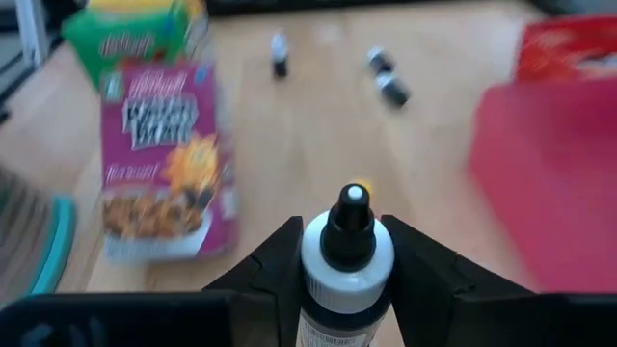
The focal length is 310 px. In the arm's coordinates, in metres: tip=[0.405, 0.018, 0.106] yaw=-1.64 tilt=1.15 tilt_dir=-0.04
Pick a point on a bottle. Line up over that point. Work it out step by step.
Bottle: pixel (345, 249)
Where the gripper would land: (340, 334)
Error right in the image: about 0.000 m
Error up in the image: about -0.021 m (as if seen from straight overhead; perspective puts the point's pixel above the landing spot)
Image right, in the arm's axes = (cos(yaw), sin(yaw)) = (cos(-1.64), sin(-1.64)) = (-0.069, -0.998)
Image up, in the arm's axes = (-sin(yaw), cos(yaw)) = (0.998, -0.069)
Move = error right * image right + error up * image up = 0.000 * (-0.069, -0.998) + (-0.021) * (0.998, -0.069) = (-0.021, 0.001) m
Target = tip + move = (0.405, 0.018) + (-0.021, 0.001) = (0.384, 0.019) m
Distance to move = sqrt((-0.021)^2 + 0.001^2) = 0.021 m
Already lined up (within 0.02 m)? 0.021 >= 0.02, so no
